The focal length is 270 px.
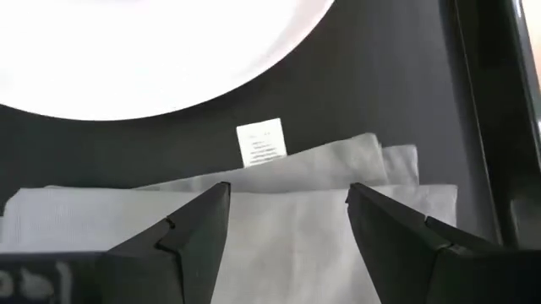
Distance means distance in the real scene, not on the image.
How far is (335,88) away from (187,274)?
14.3cm

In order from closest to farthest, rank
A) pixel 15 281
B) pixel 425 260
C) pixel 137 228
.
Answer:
1. pixel 15 281
2. pixel 425 260
3. pixel 137 228

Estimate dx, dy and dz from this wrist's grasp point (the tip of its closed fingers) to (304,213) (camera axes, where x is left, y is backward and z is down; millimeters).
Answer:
(-10, -48, 16)

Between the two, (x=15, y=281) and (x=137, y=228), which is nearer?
(x=15, y=281)

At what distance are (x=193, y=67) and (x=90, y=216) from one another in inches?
3.87

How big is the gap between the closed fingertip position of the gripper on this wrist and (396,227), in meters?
0.043

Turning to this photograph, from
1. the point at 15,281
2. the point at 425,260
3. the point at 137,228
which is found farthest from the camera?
the point at 137,228

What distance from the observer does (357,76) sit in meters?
0.174

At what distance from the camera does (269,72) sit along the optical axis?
0.555ft

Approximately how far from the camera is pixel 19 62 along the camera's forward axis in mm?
145

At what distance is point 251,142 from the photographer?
160 mm

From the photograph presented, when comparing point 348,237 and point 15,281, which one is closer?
point 15,281

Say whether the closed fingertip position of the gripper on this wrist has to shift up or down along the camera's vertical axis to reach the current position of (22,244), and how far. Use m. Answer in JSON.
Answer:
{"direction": "down", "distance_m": 0.030}

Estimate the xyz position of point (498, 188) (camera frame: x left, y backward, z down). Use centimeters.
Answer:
(-14.2, -16.8, 2.2)

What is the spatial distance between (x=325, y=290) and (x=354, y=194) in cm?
8.4

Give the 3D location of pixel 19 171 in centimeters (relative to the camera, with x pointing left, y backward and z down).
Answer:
(13.9, -15.2, 1.1)

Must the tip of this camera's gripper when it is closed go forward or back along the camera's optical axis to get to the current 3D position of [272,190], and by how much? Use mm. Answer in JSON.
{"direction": "forward", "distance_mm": 49}

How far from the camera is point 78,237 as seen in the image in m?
0.145

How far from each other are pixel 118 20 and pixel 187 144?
0.082 m

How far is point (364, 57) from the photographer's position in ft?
0.578

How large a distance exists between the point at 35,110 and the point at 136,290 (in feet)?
0.442

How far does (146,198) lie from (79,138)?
0.054 meters

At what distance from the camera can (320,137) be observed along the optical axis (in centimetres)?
16.7

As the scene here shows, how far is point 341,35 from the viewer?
0.578 feet

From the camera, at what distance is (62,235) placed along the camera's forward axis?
0.144 meters

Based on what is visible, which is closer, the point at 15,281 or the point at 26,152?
the point at 15,281

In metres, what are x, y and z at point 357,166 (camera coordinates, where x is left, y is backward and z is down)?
(-0.052, -0.162, 0.008)
